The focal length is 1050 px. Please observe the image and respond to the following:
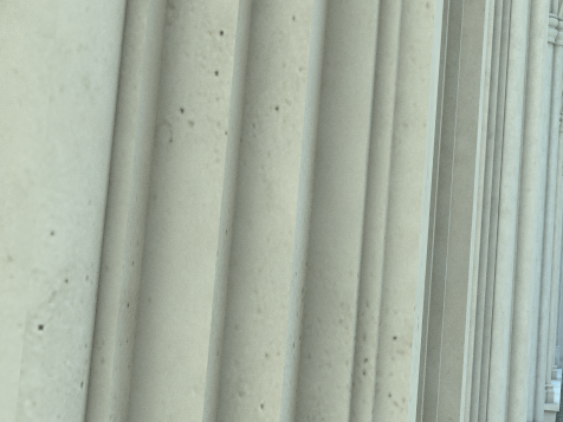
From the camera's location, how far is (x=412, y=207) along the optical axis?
773 mm

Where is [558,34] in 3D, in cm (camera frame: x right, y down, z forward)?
(241, -153, 904)

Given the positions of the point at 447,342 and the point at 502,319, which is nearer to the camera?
the point at 447,342

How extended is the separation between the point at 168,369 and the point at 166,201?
11cm

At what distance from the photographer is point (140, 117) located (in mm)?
695

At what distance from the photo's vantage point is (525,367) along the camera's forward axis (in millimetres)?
4451

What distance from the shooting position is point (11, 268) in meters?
0.64

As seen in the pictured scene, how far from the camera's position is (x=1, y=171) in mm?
640

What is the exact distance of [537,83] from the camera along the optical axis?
4.53 metres

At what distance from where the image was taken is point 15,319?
0.64m

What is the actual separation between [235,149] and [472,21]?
1.81 ft

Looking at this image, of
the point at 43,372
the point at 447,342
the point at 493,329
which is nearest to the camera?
the point at 43,372

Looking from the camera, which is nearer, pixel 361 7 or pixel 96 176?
pixel 96 176

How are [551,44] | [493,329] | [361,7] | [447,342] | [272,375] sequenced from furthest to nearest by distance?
[551,44] > [493,329] > [447,342] > [361,7] > [272,375]

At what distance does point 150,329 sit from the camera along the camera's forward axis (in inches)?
27.9

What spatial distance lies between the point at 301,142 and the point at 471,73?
1.68 ft

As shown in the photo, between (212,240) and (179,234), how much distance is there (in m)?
0.02

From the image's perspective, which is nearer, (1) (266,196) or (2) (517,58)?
(1) (266,196)

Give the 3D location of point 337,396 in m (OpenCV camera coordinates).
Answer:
(0.04, 0.13, 0.74)

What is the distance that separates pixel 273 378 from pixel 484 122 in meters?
3.77

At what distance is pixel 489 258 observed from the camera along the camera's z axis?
4.40 meters

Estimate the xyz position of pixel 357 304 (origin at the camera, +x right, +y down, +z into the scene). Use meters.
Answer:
(0.06, 0.07, 0.76)

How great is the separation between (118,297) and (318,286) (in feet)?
0.49
